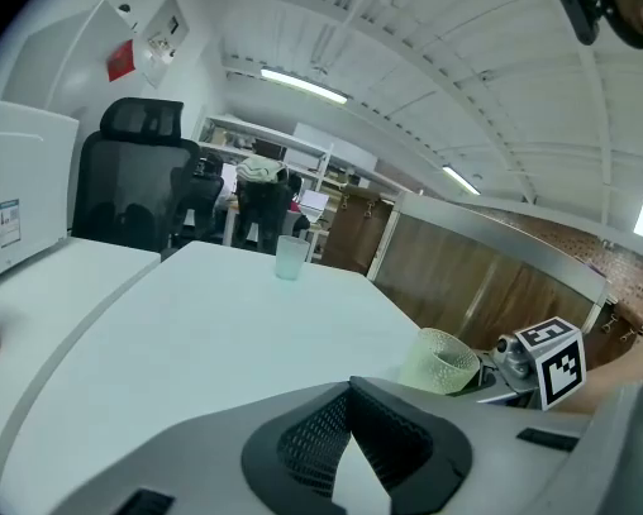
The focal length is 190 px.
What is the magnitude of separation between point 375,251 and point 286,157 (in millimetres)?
4361

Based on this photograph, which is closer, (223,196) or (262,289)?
(262,289)

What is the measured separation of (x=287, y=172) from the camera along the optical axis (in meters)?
1.601

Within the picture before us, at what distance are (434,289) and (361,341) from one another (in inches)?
14.70

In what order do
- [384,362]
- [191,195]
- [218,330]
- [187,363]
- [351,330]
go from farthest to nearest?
[191,195]
[351,330]
[384,362]
[218,330]
[187,363]

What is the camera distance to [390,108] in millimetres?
2583

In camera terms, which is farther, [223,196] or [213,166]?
[223,196]

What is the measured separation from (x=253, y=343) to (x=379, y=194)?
648mm

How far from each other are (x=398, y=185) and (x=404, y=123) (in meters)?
1.123

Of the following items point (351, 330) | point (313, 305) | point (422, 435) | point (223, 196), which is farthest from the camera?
point (223, 196)

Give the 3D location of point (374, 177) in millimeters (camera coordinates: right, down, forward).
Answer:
(914, -1467, 3297)

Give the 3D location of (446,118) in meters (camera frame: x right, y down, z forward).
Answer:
(1.723, -2.126, 2.165)

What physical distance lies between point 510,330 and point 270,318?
0.647 meters

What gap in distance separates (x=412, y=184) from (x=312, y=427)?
5020mm

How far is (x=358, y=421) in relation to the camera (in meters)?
0.076

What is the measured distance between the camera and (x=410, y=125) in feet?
9.237

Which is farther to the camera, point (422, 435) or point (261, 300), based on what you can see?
point (261, 300)

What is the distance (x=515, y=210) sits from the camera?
269.4 centimetres

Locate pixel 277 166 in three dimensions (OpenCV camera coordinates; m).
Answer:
(-0.345, -0.705, 1.440)

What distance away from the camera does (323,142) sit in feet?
12.419

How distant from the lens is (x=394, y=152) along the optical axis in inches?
142.27

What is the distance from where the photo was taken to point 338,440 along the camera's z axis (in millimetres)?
70

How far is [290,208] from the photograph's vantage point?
69.38 inches
